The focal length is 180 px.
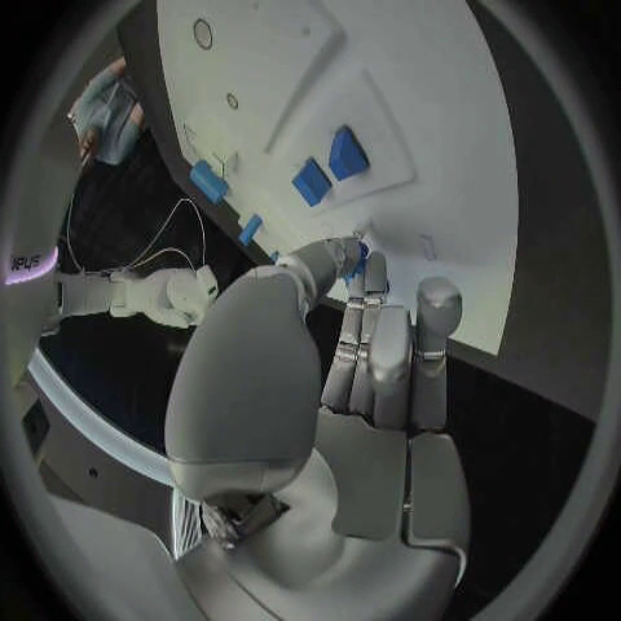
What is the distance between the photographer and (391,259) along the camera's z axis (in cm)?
15.1

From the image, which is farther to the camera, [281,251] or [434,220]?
[281,251]

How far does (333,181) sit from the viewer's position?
112mm

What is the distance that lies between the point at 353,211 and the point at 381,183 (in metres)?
0.046

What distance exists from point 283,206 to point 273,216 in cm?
4.1

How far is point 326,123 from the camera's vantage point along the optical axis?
78 millimetres

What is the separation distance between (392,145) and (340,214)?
8.2 centimetres

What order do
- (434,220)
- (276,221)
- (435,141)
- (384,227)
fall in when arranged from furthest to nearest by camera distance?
(276,221) > (384,227) > (434,220) > (435,141)

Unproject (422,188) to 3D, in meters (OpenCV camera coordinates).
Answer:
(0.063, -0.057, 0.080)

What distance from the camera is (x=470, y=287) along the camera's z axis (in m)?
0.103

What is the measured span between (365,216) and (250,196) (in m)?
0.173

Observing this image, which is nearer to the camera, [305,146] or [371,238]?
[305,146]

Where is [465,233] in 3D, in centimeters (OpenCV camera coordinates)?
(9.3, -3.8, 7.9)

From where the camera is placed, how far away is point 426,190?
79mm

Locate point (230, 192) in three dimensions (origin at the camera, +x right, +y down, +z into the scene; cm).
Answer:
(-13.7, -16.0, 24.8)

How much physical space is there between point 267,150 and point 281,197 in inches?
2.01

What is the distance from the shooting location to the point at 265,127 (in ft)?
0.328

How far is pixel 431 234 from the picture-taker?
10.0 centimetres

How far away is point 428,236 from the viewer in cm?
10.2

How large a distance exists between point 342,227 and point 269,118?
101mm

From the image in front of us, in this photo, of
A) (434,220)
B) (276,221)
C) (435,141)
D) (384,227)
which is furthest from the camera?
(276,221)

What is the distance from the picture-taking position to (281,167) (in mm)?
136

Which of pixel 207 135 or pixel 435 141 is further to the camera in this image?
pixel 207 135
